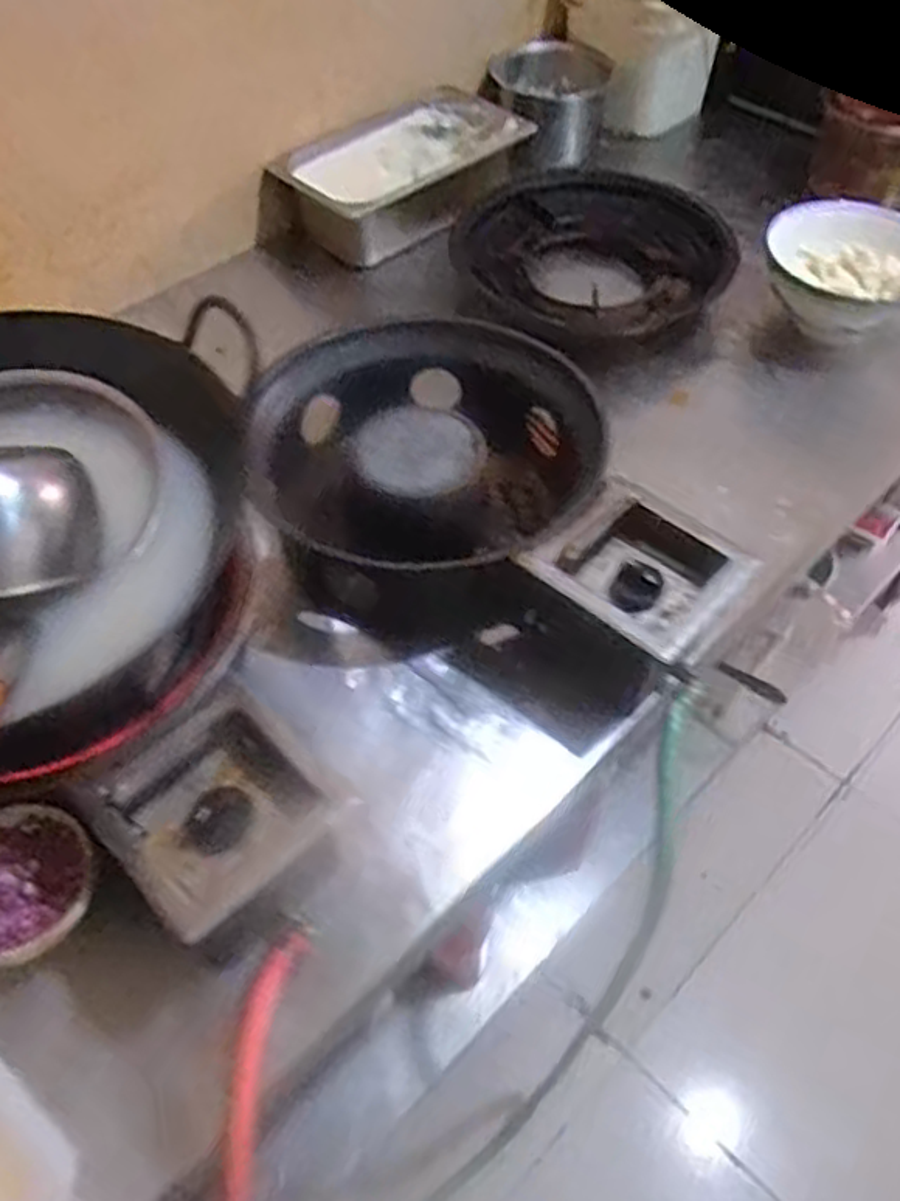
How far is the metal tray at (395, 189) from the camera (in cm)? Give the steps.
Opposite edges: (257, 239), (525, 118)
True span ≈ 38.6 cm
Span in pixels = √((525 − 257)² + (239 − 118)²) = 294 px
Focal length ≈ 930 px
Depth = focal length × true span / span in pixels = 930 × 38.6 / 294 = 122.1 cm
